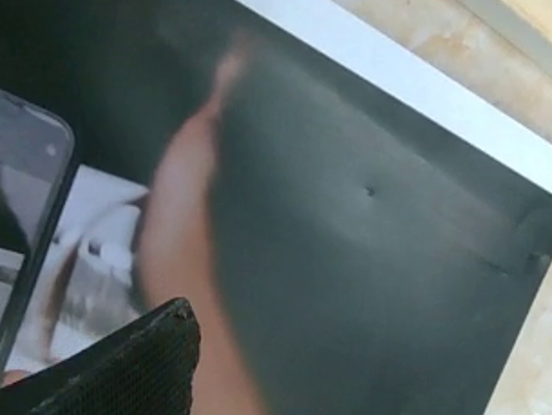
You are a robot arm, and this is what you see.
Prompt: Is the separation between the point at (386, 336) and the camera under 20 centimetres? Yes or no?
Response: no

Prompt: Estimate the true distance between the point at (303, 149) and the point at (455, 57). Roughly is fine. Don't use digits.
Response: seven centimetres

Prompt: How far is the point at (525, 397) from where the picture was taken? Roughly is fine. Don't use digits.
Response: thirty-one centimetres

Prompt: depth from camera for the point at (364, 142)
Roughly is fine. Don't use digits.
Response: twenty-eight centimetres

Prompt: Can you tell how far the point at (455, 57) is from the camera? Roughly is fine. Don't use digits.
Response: twenty-nine centimetres

